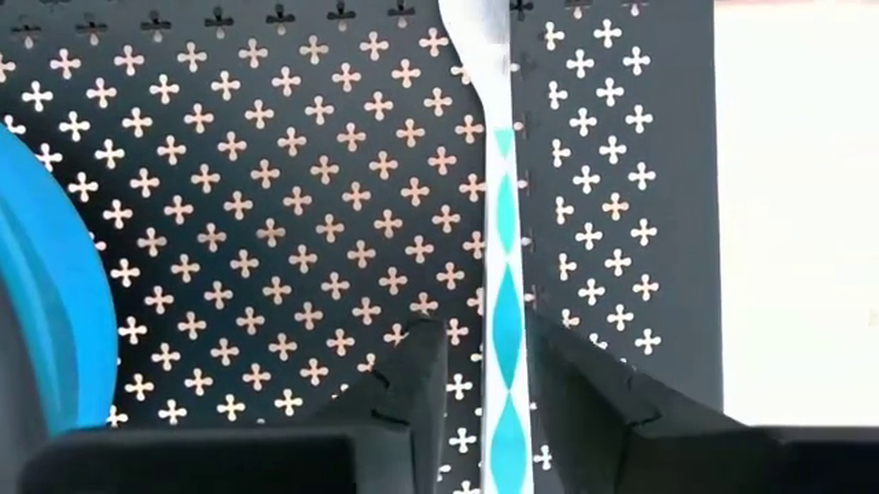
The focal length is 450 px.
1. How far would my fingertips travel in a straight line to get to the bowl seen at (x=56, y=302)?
90mm.
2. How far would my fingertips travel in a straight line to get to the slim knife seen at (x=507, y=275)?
17mm.
